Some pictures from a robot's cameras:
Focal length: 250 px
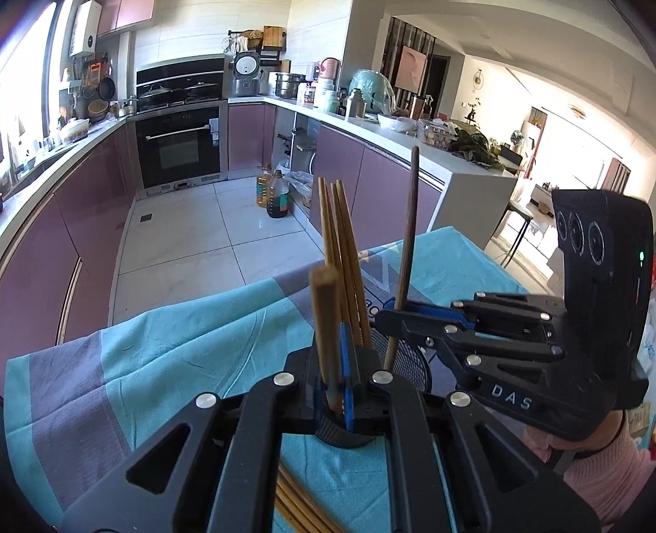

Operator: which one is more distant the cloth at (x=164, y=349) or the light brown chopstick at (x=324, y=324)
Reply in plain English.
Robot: The cloth.
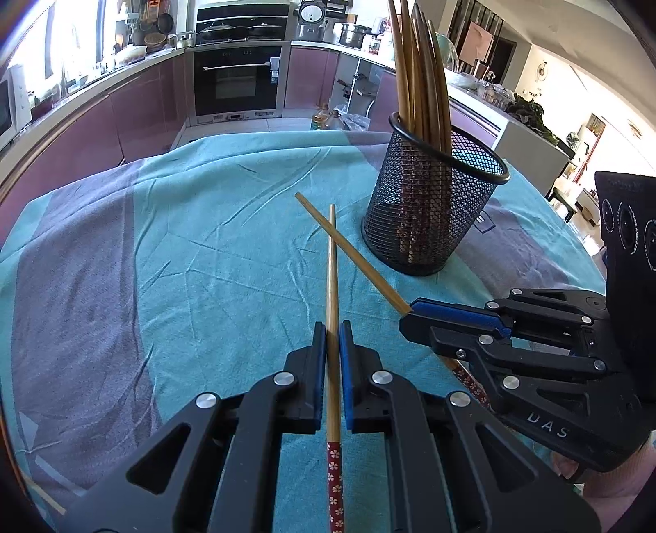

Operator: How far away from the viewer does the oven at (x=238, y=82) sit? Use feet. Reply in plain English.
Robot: Its depth is about 5.4 ft.
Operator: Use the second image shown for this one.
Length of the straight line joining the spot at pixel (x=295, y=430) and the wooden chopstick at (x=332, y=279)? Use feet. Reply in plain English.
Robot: Straight line: 0.3 ft.
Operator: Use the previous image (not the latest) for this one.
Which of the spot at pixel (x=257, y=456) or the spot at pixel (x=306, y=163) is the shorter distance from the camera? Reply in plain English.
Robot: The spot at pixel (x=257, y=456), it seems.
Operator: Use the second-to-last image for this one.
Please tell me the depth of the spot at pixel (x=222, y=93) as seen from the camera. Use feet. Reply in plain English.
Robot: Roughly 5.8 ft.
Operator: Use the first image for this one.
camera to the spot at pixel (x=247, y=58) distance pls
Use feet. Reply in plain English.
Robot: 5.5 ft.
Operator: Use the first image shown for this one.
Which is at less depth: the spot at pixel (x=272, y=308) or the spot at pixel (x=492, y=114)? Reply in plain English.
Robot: The spot at pixel (x=272, y=308) is the nearer one.
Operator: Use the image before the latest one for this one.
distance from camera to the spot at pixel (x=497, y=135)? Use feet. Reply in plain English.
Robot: The depth is 11.9 ft.
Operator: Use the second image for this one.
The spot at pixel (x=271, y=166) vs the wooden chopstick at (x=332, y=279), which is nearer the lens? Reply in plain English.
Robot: Closer: the wooden chopstick at (x=332, y=279)
